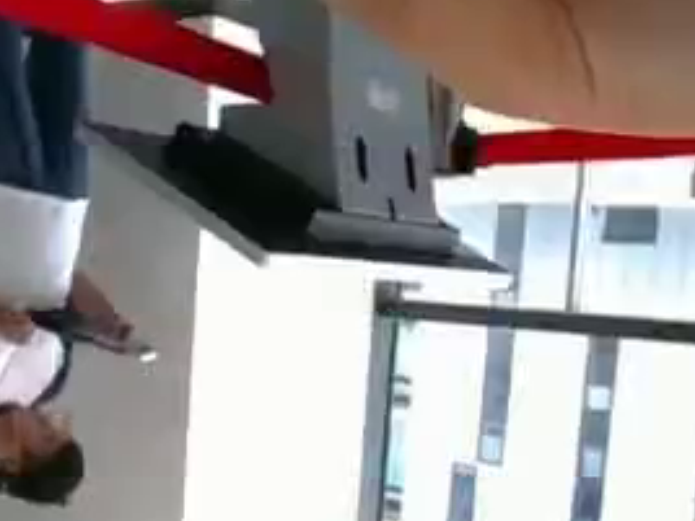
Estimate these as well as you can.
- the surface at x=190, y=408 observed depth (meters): 2.98
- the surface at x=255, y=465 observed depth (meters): 3.21
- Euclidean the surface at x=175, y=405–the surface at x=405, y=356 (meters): 1.19
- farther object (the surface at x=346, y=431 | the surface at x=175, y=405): surface at x=346, y=431
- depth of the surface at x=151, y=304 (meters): 3.03
